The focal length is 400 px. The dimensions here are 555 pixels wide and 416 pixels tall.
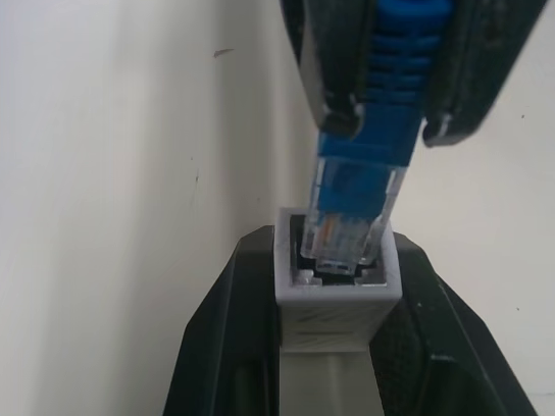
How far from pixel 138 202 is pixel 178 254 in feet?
0.065

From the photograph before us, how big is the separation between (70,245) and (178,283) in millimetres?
32

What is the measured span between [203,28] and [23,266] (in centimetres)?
9.3

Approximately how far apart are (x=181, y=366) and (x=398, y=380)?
0.036m

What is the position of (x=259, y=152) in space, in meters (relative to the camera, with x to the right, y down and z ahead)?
(-0.005, -0.016, 0.117)

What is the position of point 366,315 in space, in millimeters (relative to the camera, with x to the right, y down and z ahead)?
(16, 19, 71)

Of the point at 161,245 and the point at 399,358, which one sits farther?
the point at 161,245

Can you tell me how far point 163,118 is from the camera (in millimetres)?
123

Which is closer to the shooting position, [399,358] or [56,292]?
[399,358]

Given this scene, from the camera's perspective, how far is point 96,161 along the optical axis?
0.119 m

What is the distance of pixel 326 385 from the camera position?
3.40 inches

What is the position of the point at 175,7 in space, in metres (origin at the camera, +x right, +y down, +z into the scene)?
(-0.036, -0.071, 0.141)

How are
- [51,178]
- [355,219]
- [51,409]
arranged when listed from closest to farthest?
[355,219] < [51,409] < [51,178]

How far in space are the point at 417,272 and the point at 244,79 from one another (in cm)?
8.5

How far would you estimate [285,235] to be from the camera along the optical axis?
73 mm

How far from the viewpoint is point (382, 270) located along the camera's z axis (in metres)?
0.068

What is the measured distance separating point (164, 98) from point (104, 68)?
2.5 cm

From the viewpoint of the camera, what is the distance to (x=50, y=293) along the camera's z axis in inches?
4.07

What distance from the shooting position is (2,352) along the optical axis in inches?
3.89

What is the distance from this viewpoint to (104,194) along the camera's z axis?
11.4 centimetres

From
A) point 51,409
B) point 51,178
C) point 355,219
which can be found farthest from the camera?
point 51,178

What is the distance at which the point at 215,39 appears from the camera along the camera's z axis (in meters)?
0.135
